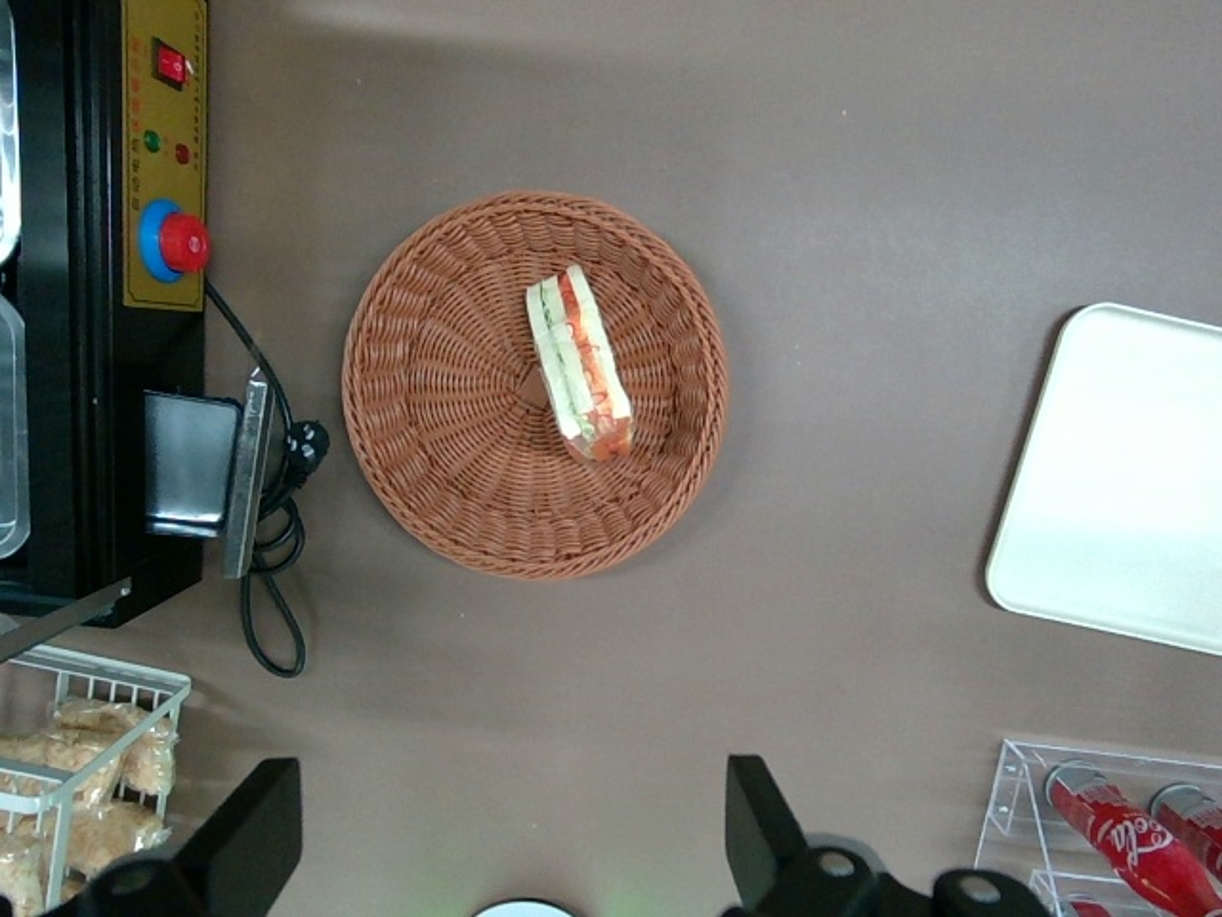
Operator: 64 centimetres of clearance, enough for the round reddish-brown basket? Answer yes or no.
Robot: yes
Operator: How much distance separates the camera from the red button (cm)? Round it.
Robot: 52
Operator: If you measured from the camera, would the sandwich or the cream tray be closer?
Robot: sandwich
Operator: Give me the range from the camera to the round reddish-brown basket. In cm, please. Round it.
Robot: 60
